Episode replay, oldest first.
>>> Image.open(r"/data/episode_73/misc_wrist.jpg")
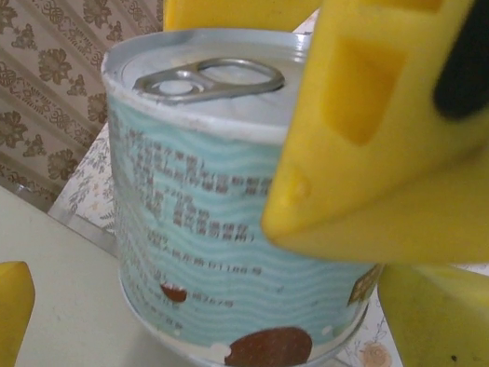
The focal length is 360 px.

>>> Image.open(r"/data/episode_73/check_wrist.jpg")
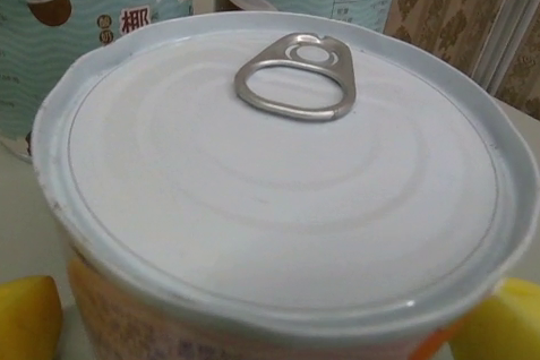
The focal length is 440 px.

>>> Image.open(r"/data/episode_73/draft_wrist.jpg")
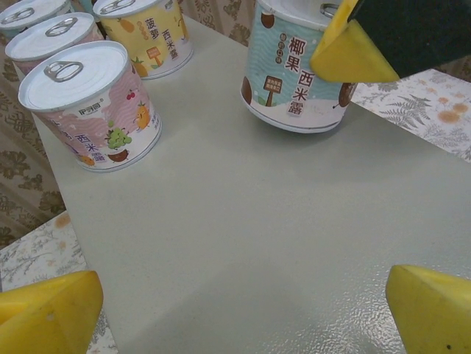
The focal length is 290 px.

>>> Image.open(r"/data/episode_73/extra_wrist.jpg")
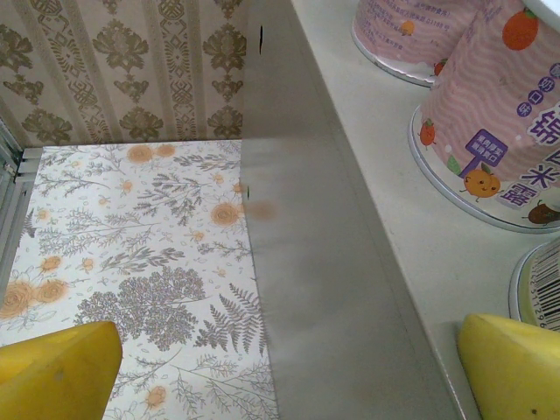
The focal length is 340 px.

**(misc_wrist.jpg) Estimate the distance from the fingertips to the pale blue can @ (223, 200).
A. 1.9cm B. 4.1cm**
B

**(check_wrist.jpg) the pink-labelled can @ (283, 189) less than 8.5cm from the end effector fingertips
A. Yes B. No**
A

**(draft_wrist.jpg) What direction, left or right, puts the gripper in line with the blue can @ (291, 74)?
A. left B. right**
B

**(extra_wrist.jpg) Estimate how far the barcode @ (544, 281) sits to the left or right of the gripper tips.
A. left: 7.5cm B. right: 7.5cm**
B

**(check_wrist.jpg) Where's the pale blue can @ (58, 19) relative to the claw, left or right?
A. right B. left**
B

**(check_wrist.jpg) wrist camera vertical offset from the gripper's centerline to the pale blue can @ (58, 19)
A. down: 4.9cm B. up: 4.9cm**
B

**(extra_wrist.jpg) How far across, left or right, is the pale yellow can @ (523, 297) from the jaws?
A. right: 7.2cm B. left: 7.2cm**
A

